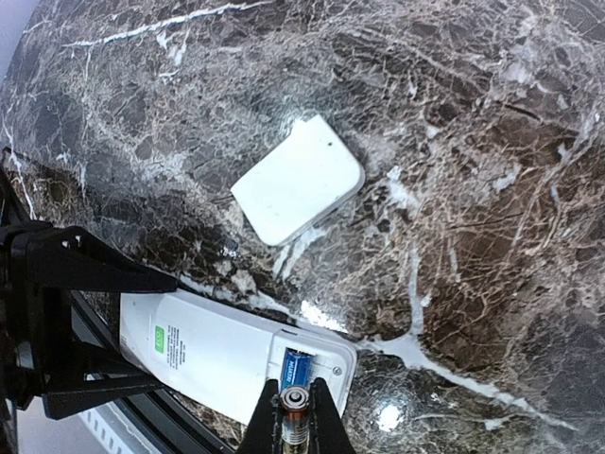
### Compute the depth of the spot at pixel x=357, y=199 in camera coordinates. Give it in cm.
13.7

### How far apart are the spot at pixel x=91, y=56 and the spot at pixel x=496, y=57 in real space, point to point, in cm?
31.3

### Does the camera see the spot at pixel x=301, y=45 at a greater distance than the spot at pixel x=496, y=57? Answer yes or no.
Yes.

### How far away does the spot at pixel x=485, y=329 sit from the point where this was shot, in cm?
11.4

